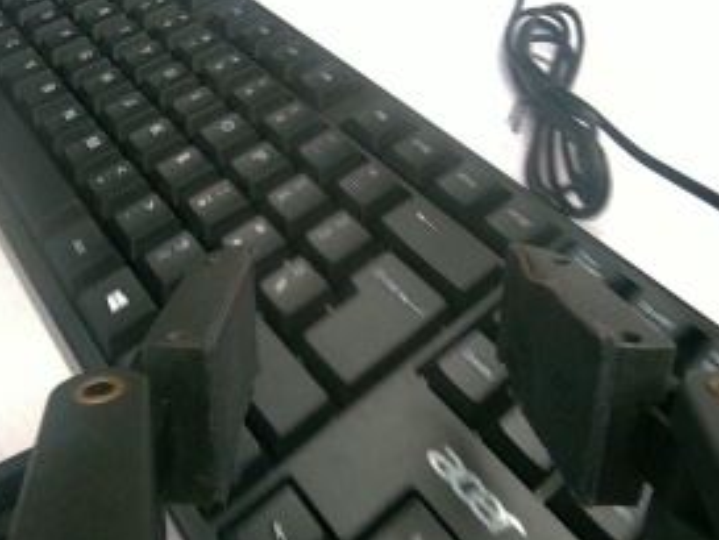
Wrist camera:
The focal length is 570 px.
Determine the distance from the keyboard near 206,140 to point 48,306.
About 2.7 inches.
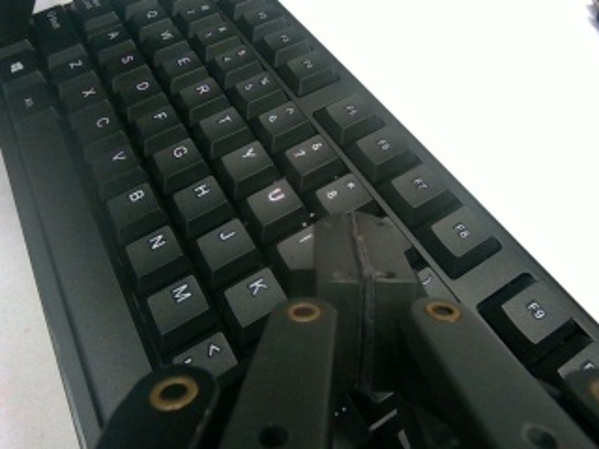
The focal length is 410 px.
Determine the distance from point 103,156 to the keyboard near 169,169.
About 1.0 inches.
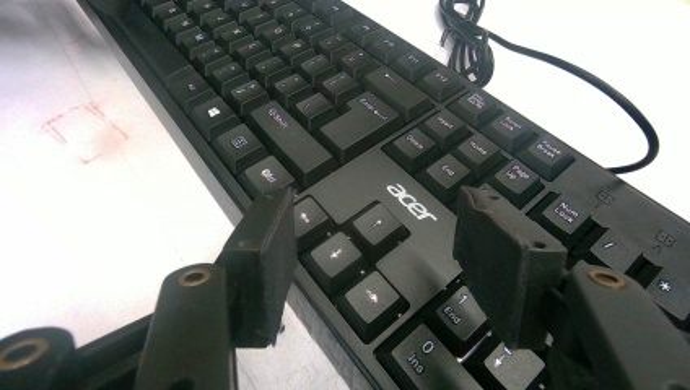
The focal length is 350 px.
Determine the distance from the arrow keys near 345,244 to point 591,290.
About 3.0 inches.
